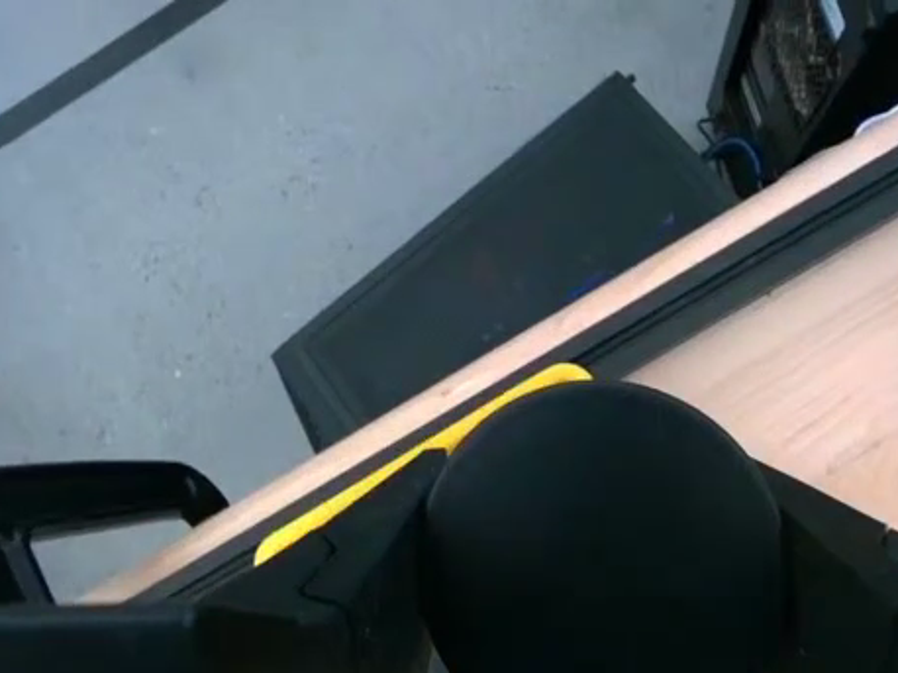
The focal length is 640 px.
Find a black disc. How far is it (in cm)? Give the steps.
Pixel: (600, 591)
Edge pixels: (424, 545), (776, 542)
Span in the image = sqrt((776 - 424)^2 + (545 - 542)^2) = 352 px
Real span: about 4.4 cm
Depth = focal length * real span / span in the image = 640 * 4.4 / 352 = 8.0 cm
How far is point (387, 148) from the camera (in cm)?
118.0
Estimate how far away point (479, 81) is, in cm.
117.1
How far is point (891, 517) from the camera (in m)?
0.211
